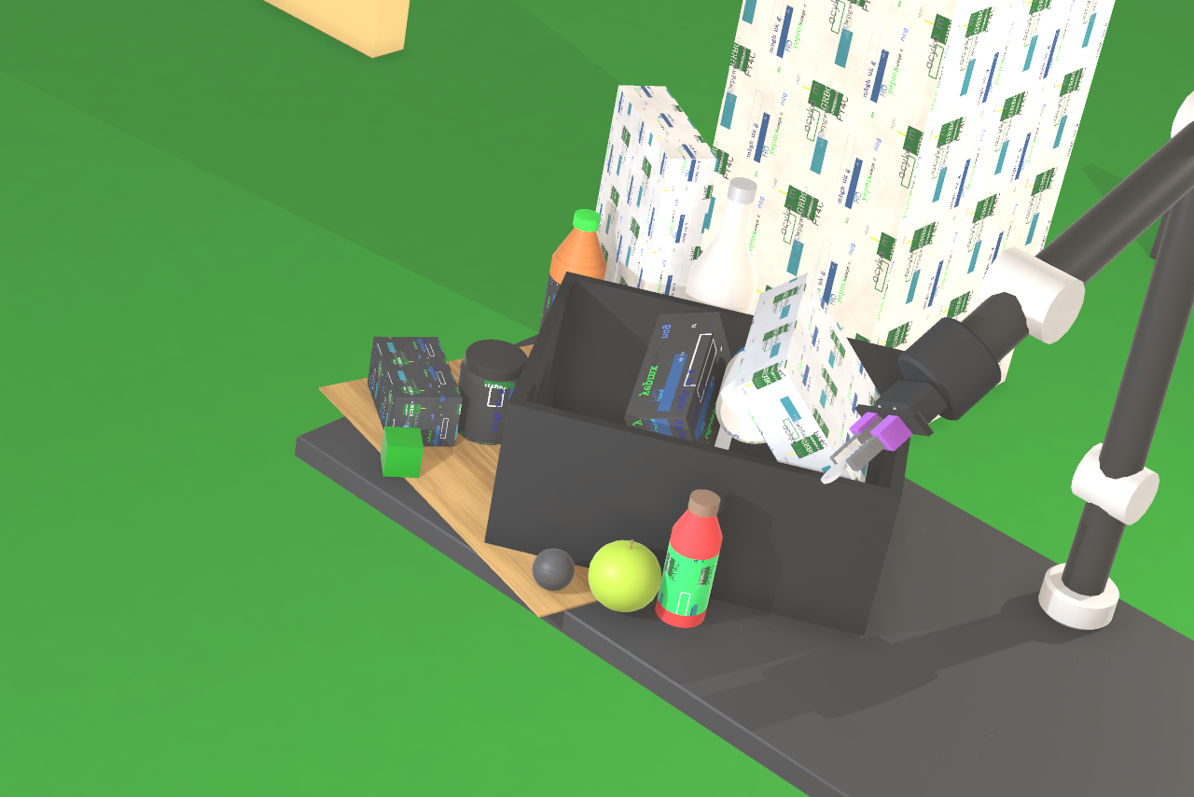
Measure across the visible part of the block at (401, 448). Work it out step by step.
Physical size ≈ 5.2 cm
Endpoints: (400, 476), (403, 427)
Size in pixels = √((403 - 400)² + (476 - 427)²) = 49 px
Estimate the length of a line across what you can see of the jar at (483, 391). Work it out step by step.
Physical size ≈ 11.3 cm
Endpoints: (469, 439), (500, 340)
Size in pixels = √((500 - 469)² + (439 - 340)²) = 104 px
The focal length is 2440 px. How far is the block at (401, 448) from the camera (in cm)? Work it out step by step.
Distance from the camera = focal length · physical size / size in pixels = 2440 · 5.2 / 49 = 258.9 cm
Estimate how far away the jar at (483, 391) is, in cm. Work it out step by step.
Distance from the camera = focal length · physical size / size in pixels = 2440 · 11.3 / 104 = 265.1 cm
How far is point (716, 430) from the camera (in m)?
2.594
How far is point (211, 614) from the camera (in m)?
3.734
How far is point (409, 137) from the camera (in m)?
5.270
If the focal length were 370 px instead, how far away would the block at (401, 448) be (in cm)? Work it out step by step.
Distance from the camera = focal length · physical size / size in pixels = 370 · 5.2 / 49 = 39.3 cm
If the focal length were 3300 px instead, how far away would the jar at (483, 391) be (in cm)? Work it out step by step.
Distance from the camera = focal length · physical size / size in pixels = 3300 · 11.3 / 104 = 358.6 cm
